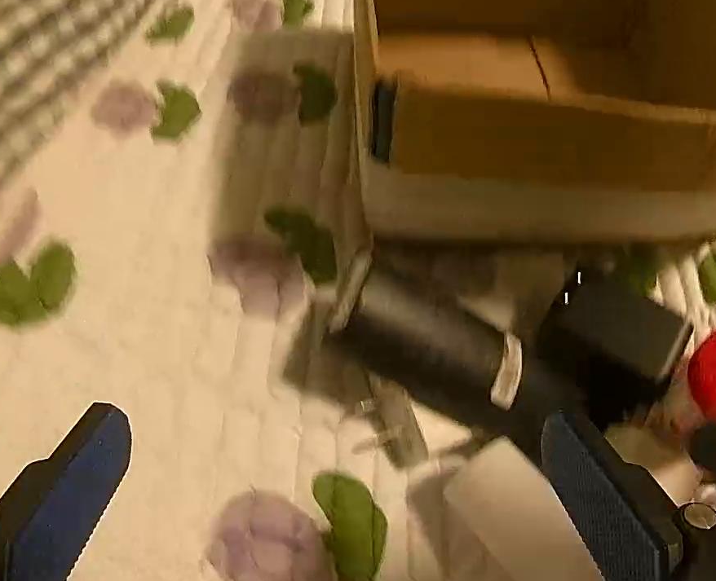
**Question:** Which is farther out, the white box at (526,533) or the spot at (278,11)?
**Answer:** the spot at (278,11)

**Question:** Is distance camera to the spot at (376,182) smaller than 400 mm?
**Answer:** yep

**Question:** Depth estimate for the black box, please.
**Answer:** 195 mm

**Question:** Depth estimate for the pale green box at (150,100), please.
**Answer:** no pale green box in this image

**Question:** please estimate depth for the black cylinder at (426,336)
**Answer:** 173 mm

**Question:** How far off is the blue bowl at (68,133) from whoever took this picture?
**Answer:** not in view

**Question:** distance from camera to the floral quilt at (126,279)?
**Answer:** 166 mm

